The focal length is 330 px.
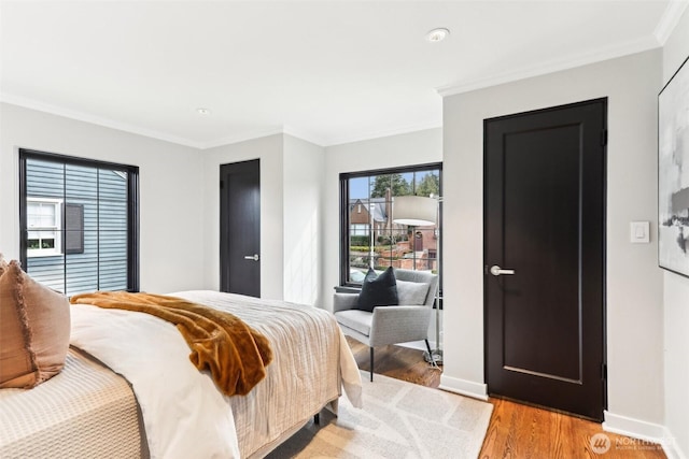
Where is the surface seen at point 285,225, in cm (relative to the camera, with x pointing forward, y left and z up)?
(375, 66, 5)

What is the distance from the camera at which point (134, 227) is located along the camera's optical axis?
150 inches

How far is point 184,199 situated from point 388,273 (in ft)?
9.18

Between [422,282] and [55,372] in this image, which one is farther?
[422,282]

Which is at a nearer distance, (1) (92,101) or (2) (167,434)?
(2) (167,434)

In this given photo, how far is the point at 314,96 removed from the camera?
2.91m

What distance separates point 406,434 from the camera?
200 cm

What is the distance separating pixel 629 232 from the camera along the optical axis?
2.03 metres

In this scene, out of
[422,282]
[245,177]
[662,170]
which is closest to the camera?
[662,170]

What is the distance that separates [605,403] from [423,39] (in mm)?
2568

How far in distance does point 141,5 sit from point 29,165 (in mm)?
2355

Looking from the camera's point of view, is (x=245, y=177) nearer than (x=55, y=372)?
No

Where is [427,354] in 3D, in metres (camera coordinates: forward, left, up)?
(3.21, -0.81, -1.21)

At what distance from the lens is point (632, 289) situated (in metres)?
2.03

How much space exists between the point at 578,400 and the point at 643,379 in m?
0.39

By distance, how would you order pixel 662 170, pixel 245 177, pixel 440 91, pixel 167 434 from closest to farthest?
pixel 167 434, pixel 662 170, pixel 440 91, pixel 245 177

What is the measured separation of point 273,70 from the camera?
7.98 ft

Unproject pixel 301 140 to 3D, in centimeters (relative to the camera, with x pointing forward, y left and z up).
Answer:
(402, 52, 108)

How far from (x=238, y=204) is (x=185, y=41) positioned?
2330mm

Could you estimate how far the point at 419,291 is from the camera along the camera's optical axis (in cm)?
311

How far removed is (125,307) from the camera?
6.11 ft

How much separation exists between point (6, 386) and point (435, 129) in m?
3.61

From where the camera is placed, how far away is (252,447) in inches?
60.6
